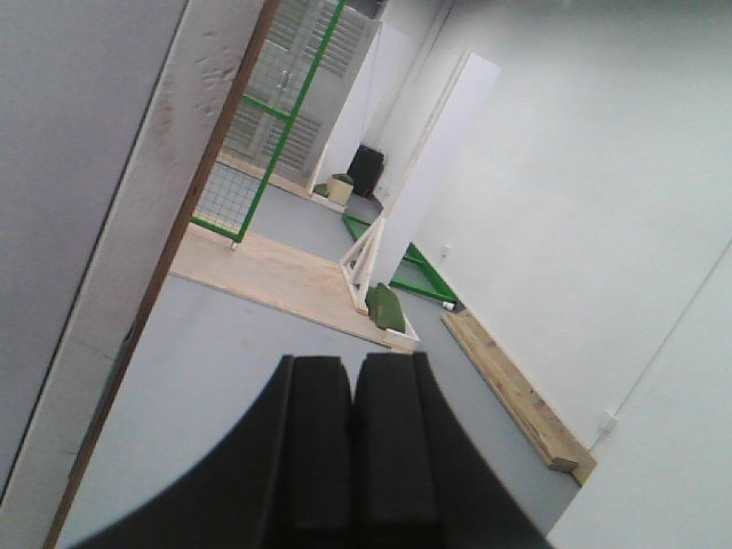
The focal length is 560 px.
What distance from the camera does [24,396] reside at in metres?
0.337

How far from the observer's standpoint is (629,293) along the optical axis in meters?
2.893

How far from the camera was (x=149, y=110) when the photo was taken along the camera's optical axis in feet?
0.955

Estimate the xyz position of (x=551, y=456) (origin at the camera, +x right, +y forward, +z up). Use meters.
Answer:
(0.949, 2.719, -0.988)

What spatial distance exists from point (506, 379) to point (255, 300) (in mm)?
1531

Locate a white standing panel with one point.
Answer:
(440, 160)

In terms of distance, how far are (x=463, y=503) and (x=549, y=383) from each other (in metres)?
3.371

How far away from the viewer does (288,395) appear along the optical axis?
105 mm

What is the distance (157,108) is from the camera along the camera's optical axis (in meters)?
0.290

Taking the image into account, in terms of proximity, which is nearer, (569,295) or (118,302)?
(118,302)

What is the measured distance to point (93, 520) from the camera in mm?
1450

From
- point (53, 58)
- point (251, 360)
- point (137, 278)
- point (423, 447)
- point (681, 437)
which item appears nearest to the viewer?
point (423, 447)

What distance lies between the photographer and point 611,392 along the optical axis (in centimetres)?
279.6

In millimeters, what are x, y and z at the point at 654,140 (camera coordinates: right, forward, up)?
(1623, 3066, 593)

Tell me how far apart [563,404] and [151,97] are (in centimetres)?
315.1

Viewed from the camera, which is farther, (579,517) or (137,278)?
(579,517)

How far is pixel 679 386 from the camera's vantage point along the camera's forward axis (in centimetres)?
168.4

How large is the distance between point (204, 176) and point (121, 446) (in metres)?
1.652
